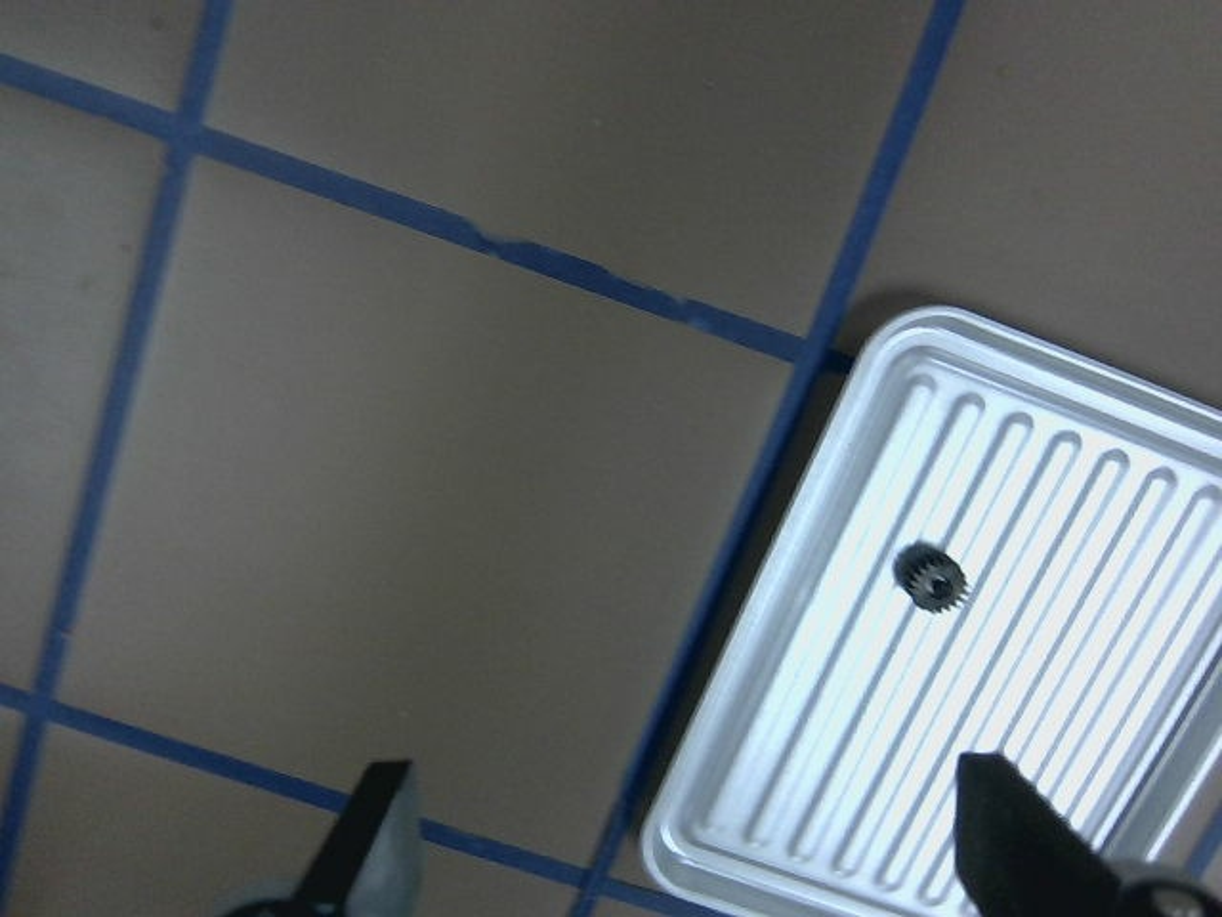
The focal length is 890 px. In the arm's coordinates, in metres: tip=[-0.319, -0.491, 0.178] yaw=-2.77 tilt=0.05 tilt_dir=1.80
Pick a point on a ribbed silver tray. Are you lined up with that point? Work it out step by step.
Ribbed silver tray: at (900, 337)
Where the gripper would land: (649, 523)
Gap right in the image ≈ 0.093 m
Gap up in the image ≈ 0.071 m
Image right, in the arm's axes = (cos(yaw), sin(yaw)) = (cos(-2.77), sin(-2.77)) = (-0.932, -0.363)
Image up, in the arm's axes = (-sin(yaw), cos(yaw)) = (0.363, -0.932)
Move = gap right · image right + gap up · image up = 0.093 · (-0.932, -0.363) + 0.071 · (0.363, -0.932) = (-0.061, -0.100) m
New position = tip + move = (-0.319, -0.491) + (-0.061, -0.100) = (-0.380, -0.591) m
Length of the move = √((-0.061)² + (-0.100)²) = 0.117 m
Lined up (within 0.02 m)? 0.117 ≥ 0.02, so no
